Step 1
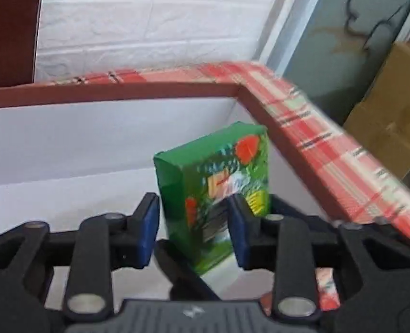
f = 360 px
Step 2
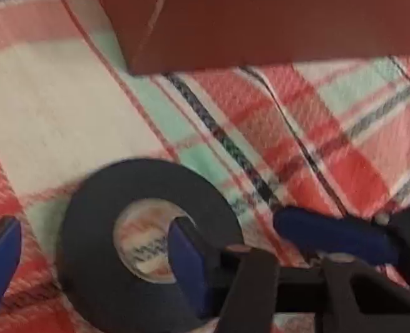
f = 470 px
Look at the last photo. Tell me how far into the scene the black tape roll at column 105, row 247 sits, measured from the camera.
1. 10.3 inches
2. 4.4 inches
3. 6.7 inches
3. 6.7 inches
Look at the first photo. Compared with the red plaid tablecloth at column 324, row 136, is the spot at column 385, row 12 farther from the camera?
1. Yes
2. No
1. Yes
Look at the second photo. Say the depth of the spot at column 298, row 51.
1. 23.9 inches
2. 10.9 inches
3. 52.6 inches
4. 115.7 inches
2. 10.9 inches
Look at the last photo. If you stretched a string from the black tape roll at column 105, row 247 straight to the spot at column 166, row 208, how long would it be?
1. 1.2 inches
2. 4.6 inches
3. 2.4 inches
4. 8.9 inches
1. 1.2 inches
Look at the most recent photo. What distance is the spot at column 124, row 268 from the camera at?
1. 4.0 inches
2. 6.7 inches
2. 6.7 inches
